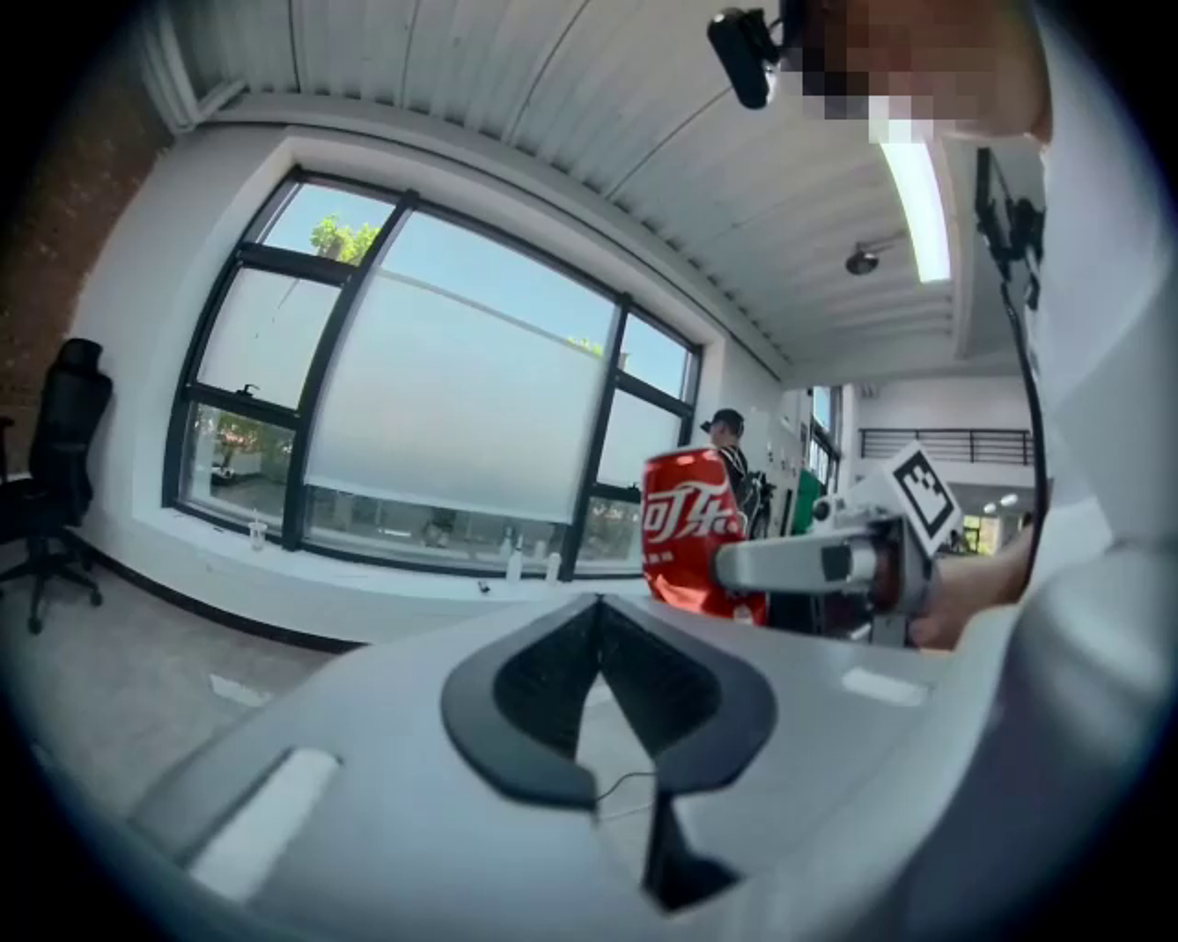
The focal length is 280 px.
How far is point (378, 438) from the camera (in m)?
1.24
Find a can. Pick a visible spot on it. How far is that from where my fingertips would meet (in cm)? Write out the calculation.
Where the fingertips would meet: pixel (609, 585), depth ≈ 11.0 cm
Can: pixel (698, 534), depth ≈ 15.6 cm
Forward = object depth - fingertip depth = 15.6 - 11.0 = 4.6 cm
Right of the fingertips ≈ 5.7 cm
Down from the fingertips ≈ -0.8 cm
Distance = √(forward² + right² + down²) = √(4.6² + 5.7² + (-0.8)²) = 7.4 cm
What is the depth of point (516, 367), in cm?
159.3
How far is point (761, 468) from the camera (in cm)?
162.0
